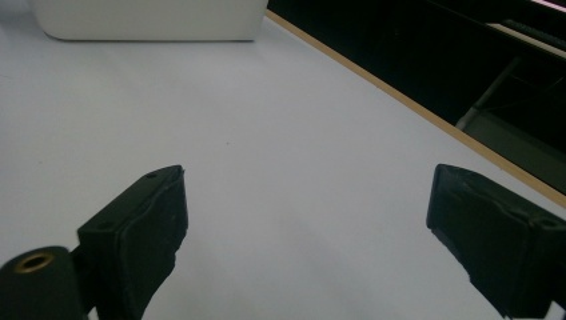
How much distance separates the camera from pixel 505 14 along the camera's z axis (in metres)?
1.508

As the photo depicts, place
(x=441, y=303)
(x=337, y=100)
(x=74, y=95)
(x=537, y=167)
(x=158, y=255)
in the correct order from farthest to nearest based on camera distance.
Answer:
(x=537, y=167) > (x=337, y=100) > (x=74, y=95) > (x=441, y=303) > (x=158, y=255)

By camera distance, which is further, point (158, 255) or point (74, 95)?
point (74, 95)

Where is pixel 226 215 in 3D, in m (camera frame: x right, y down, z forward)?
(-0.038, 0.037, 0.195)

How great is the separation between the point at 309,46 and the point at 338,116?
0.724 feet

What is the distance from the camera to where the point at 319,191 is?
238mm

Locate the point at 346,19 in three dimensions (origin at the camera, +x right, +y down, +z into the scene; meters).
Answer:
(0.324, -0.712, 1.463)

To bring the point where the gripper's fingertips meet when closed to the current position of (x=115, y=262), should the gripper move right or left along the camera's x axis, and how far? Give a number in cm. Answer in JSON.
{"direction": "left", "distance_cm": 4.2}

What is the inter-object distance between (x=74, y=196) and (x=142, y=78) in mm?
153

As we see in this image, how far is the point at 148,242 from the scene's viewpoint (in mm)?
67

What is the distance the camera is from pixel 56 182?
0.176 metres

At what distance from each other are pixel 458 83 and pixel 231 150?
5.597 feet

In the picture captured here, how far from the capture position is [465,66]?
1.516m

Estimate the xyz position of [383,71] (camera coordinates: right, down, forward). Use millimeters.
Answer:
(574, -501, 1638)

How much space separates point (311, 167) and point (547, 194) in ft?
1.164

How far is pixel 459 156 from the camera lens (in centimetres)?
35.8

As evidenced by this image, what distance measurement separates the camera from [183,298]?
0.488 ft

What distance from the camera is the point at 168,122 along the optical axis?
0.248m

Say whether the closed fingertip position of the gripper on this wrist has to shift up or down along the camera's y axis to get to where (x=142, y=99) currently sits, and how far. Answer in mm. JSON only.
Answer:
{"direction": "up", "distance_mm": 61}

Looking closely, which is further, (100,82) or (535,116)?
(535,116)

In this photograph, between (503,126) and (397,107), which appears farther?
(503,126)

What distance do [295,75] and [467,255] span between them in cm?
35.0

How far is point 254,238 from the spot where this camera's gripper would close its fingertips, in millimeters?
91

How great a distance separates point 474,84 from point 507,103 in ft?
0.578

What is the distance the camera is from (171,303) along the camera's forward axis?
5.73 inches

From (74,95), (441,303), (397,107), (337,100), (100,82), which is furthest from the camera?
(397,107)

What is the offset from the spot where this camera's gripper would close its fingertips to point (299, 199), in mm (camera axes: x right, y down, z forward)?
(5, 24, 113)
